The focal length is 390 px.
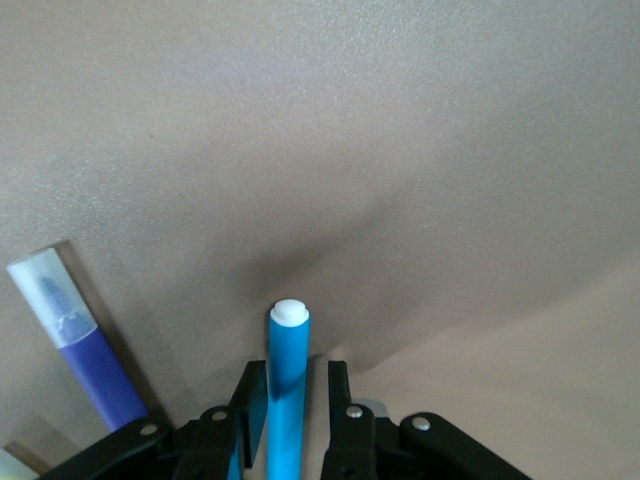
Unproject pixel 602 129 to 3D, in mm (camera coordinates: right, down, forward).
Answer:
(107, -43, 146)

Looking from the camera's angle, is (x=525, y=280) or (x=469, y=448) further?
(x=525, y=280)

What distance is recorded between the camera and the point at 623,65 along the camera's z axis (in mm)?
139

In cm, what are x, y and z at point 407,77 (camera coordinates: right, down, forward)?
(3.0, -5.8, 13.6)

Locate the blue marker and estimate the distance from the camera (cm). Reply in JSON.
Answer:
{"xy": [288, 345], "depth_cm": 15.1}

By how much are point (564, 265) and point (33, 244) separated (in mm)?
213

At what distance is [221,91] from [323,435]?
0.156 metres

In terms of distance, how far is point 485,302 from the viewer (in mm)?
166

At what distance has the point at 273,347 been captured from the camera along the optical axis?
0.154 metres

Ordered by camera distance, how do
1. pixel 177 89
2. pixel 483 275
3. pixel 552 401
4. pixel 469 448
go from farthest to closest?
pixel 552 401
pixel 483 275
pixel 177 89
pixel 469 448

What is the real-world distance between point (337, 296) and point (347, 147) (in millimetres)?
60

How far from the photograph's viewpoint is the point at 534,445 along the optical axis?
19.3 centimetres

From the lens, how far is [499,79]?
0.138 metres

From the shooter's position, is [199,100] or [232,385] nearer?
[199,100]

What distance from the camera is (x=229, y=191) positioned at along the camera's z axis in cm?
14.4

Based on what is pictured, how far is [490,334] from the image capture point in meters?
0.171

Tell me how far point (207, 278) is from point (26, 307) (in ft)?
0.239

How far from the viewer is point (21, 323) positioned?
15.4 centimetres
